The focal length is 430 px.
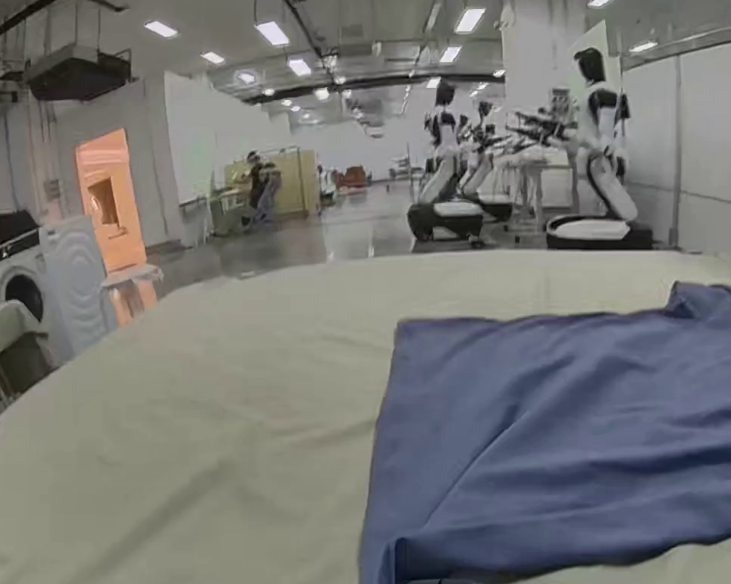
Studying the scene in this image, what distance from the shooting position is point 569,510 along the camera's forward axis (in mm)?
236

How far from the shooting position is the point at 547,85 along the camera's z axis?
5.565 meters

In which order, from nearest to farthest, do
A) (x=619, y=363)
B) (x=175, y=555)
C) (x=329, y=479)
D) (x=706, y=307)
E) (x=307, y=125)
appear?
(x=175, y=555) < (x=329, y=479) < (x=619, y=363) < (x=706, y=307) < (x=307, y=125)

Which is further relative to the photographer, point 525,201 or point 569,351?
point 525,201

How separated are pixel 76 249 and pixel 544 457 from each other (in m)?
2.877

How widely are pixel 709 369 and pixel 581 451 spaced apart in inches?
10.50

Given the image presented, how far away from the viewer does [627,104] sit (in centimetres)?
238.5

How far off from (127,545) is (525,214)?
17.623 feet

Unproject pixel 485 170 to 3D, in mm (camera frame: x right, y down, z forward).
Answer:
(1438, -1573, 5212)

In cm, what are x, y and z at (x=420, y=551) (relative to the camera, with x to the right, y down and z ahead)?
(3.0, 15.6, 22.5)

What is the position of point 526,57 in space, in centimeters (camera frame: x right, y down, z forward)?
(212.9, -356.9, 554.0)

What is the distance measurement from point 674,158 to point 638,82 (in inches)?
39.48

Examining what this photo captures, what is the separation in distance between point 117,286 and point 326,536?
2111mm

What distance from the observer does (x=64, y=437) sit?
1.553ft

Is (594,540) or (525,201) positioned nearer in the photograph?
(594,540)

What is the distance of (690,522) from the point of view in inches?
7.76

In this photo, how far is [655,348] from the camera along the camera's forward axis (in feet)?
1.520

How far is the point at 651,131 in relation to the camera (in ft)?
11.030

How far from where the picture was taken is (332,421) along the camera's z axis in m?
0.412

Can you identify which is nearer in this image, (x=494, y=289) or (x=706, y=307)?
(x=706, y=307)

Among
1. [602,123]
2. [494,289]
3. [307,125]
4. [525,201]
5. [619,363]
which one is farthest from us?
[307,125]

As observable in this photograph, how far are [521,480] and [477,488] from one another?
3.3 centimetres

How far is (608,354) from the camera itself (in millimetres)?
435
